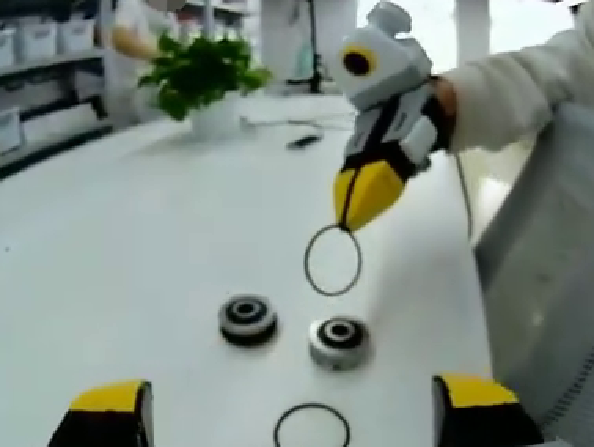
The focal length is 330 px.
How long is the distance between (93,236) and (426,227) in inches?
16.83

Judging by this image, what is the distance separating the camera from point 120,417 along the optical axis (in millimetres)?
77

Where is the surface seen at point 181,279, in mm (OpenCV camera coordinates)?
(-111, 54, 305)

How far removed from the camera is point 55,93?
6.900 feet

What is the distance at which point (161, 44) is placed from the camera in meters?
0.739

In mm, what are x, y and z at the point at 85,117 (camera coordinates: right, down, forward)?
(-1672, -851, 2178)

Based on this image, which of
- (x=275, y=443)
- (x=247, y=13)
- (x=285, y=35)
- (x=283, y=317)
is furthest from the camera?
(x=285, y=35)

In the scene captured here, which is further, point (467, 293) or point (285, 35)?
point (285, 35)

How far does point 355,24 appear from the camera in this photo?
458.3cm

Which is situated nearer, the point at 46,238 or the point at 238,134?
the point at 46,238

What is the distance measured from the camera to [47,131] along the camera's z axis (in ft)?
6.134

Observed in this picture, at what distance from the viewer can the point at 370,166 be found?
0.216 m

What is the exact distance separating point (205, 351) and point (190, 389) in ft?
0.115

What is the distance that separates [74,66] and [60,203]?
2.432 metres

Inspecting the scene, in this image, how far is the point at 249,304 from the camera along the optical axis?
243mm

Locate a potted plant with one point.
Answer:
(201, 73)

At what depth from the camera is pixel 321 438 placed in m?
0.162

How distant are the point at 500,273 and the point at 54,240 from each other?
0.563 metres
